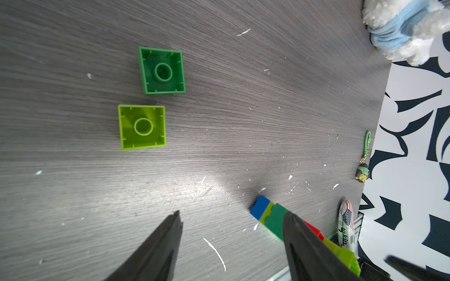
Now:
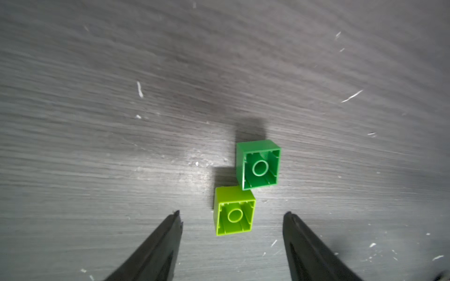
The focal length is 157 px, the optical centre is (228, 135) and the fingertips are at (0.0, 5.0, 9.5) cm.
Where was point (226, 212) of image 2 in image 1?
[132, 121]
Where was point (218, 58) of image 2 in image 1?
out of view
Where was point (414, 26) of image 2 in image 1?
out of view
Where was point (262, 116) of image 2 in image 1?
[162, 32]
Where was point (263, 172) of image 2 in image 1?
[168, 78]
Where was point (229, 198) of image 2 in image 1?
[133, 104]
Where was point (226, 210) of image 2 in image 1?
[131, 119]
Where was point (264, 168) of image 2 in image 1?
[168, 73]
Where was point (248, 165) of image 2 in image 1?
[147, 66]
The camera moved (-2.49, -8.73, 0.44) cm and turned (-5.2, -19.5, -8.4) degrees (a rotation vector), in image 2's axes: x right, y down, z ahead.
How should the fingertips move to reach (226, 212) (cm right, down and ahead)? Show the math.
Match in image 1: (132, 121)
Lens distortion: small
Without the rotation = (132, 121) rotated by (5.2, 19.5, 8.4) degrees = (197, 100)
Parallax in y = 100 − 212 = -112 px
Pixels from centre = 100 − 135 = -35 px
Depth = (focal length × move down − pixels from centre × move ahead) / parallax = (157 × (-8.73) − (-35) × 0.44) / (-112) = (-1370.61 − (-15.4)) / (-112) = -1355.21 / (-112) = 12.1 cm
Right of the camera ≈ -0.1 cm
Down from the camera ≈ 5.6 cm
From the fingertips = (right, down, depth) − fingertips = (-0.1, 5.6, 12.1) − (0.0, 5.0, 9.5) = (-0.1, 0.6, 2.6) cm
Between the fingers? no
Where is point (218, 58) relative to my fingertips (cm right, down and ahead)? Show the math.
Match in image 1: out of view, so can't triangulate
Depth ≈ 11.4 cm
Right of the camera ≈ -0.8 cm
Down from the camera ≈ -5.2 cm
From the fingertips = (right, down, depth) − fingertips = (-0.8, -5.2, 11.4) − (0.0, 5.0, 9.5) = (-0.8, -10.2, 1.9) cm
Between the fingers? no
